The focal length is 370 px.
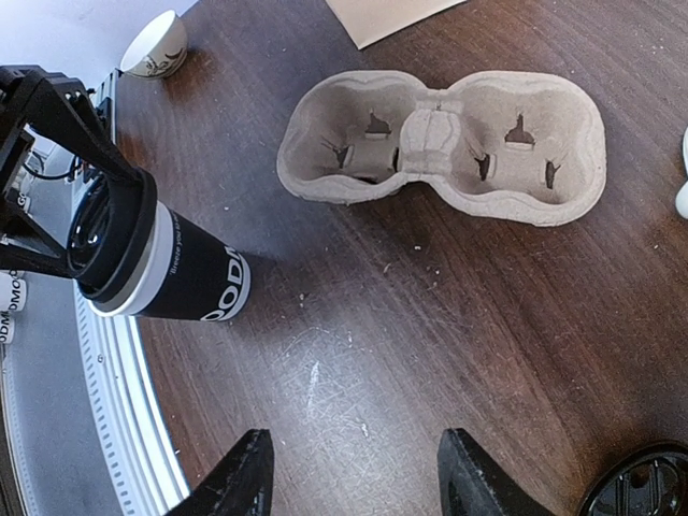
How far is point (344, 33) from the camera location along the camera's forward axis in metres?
0.332

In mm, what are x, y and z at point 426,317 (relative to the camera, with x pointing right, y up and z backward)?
(48, -39, -225)

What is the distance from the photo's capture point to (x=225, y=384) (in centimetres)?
26.9

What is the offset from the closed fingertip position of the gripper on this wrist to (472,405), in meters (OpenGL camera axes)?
(0.072, -0.036, -0.106)

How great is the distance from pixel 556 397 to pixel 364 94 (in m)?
0.237

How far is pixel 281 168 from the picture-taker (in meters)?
0.248

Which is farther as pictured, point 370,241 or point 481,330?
point 370,241

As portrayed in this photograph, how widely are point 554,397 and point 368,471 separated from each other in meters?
0.126

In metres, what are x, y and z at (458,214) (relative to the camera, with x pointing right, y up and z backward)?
(0.072, 0.027, -0.235)

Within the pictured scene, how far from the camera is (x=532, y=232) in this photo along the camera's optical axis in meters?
0.211

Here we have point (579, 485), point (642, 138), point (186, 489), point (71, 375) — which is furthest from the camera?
point (71, 375)

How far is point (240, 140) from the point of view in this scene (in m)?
0.341

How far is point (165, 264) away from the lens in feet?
0.636

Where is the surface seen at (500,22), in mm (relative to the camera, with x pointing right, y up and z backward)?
(136, 210, -263)

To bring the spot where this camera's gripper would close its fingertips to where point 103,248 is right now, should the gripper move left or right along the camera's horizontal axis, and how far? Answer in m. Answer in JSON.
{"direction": "left", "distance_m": 0.131}

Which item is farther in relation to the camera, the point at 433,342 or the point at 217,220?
the point at 217,220

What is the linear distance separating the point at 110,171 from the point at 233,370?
0.176 m

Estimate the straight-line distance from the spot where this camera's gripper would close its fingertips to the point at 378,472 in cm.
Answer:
14.4

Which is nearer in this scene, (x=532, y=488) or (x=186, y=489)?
(x=532, y=488)

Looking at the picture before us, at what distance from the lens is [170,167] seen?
0.381 meters

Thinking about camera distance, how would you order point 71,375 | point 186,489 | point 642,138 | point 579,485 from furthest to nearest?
point 71,375 → point 186,489 → point 642,138 → point 579,485

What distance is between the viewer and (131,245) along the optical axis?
0.564ft

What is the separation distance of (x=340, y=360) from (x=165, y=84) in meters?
0.478

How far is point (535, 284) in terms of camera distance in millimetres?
203

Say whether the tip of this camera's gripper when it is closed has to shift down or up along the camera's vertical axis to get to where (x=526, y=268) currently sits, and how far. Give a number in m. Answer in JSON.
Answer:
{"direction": "up", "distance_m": 0.047}

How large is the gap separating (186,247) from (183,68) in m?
0.387

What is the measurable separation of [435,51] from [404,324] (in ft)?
0.763
